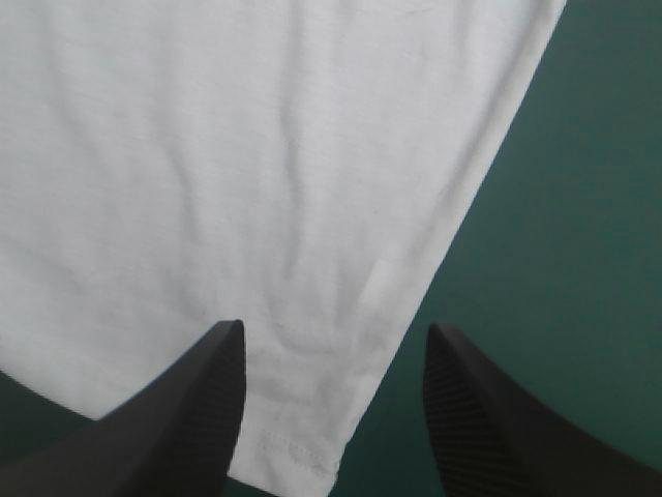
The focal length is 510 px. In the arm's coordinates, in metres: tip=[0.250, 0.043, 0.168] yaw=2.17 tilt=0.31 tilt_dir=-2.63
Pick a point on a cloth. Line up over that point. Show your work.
Cloth: at (270, 165)
Where the gripper would land: (326, 292)
Error right in the picture ≈ -0.024 m
Error up in the picture ≈ 0.050 m
Picture right, in the arm's axes = (cos(yaw), sin(yaw)) = (cos(2.17), sin(2.17)) = (-0.564, 0.826)
Picture up, in the arm's axes = (-sin(yaw), cos(yaw)) = (-0.826, -0.564)
Move = error right × picture right + error up × picture up = -0.024 × (-0.564, 0.826) + 0.050 × (-0.826, -0.564) = (-0.028, -0.048) m
Goal = tip + move = (0.250, 0.043) + (-0.028, -0.048) = (0.222, -0.005) m
Length of the move = √((-0.028)² + (-0.048)²) = 0.056 m
Lined up already (within 0.02 m)? 0.056 ≥ 0.02, so no
